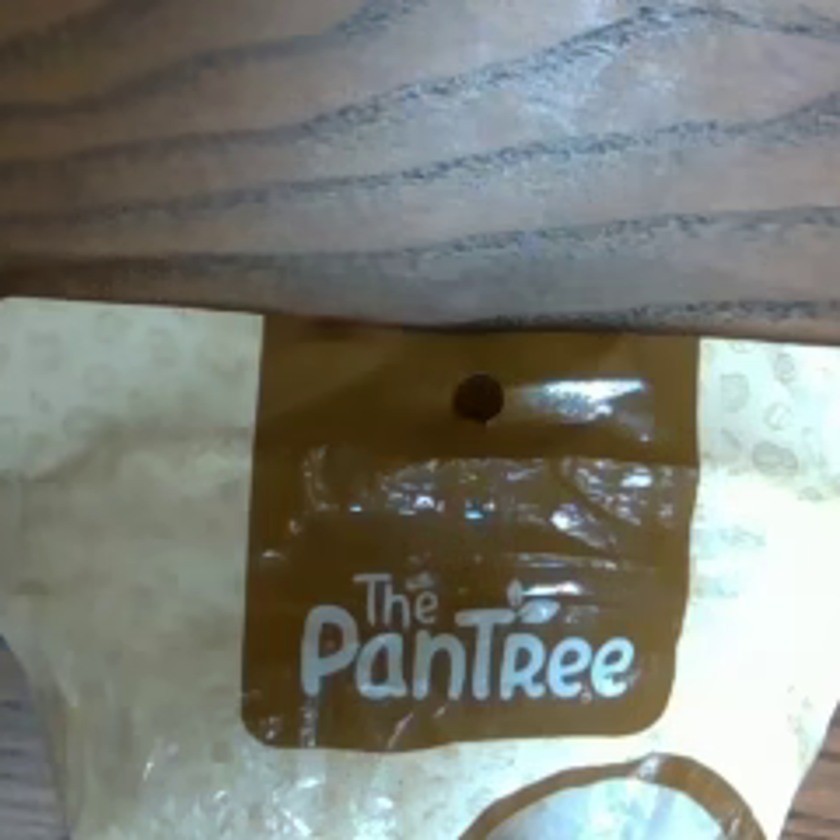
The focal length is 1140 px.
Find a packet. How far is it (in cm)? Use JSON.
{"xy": [446, 596], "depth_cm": 17.3}
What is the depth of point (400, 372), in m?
0.175
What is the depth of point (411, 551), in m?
0.172
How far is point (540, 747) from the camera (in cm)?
18.4
